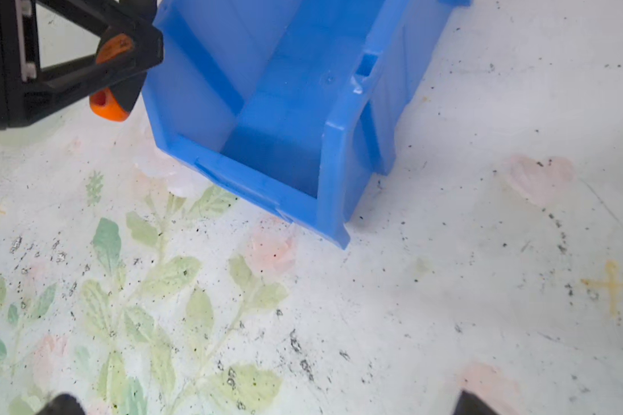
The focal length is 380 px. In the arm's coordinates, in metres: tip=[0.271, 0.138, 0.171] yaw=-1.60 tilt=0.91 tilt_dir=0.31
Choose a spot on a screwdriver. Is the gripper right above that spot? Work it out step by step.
Screwdriver: at (112, 102)
Going straight down, the gripper lands at: (365, 372)
Error right in the image ≈ -0.095 m
Error up in the image ≈ 0.126 m
Image right, in the arm's axes = (cos(yaw), sin(yaw)) = (cos(-1.60), sin(-1.60)) = (-0.029, -1.000)
Image up, in the arm's axes = (-sin(yaw), cos(yaw)) = (1.000, -0.029)
Move = error right × image right + error up × image up = -0.095 × (-0.029, -1.000) + 0.126 × (1.000, -0.029) = (0.129, 0.091) m
New position = tip + move = (0.271, 0.138) + (0.129, 0.091) = (0.400, 0.229) m
Length of the move = √(0.129² + 0.091²) = 0.158 m
Lined up (within 0.02 m)? 0.158 ≥ 0.02, so no
